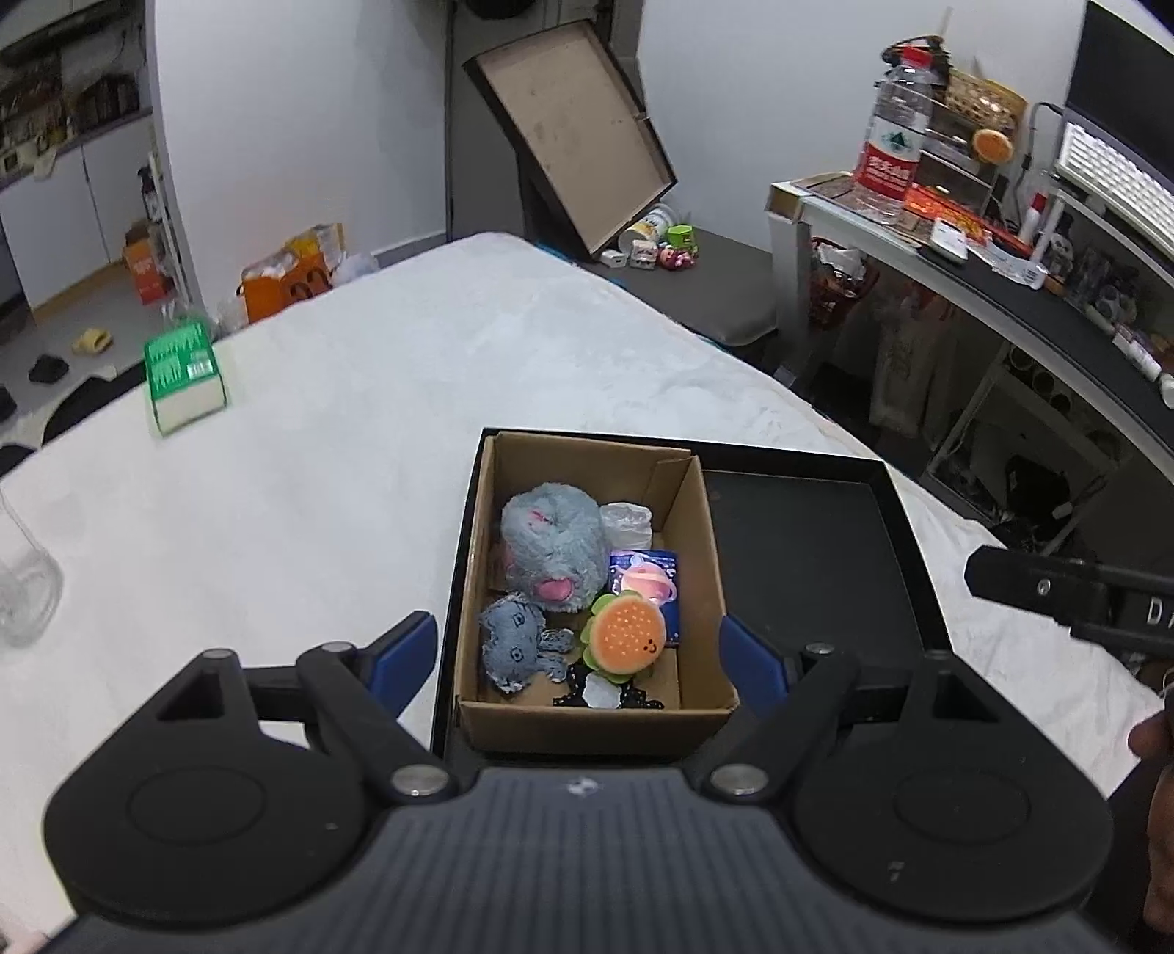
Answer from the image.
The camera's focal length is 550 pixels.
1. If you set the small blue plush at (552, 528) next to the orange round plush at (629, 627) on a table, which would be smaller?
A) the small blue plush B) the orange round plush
B
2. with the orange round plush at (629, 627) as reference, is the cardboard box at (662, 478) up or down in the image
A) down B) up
B
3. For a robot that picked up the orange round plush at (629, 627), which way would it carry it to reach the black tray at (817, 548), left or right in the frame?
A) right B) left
A
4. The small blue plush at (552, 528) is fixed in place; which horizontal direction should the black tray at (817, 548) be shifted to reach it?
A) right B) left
B
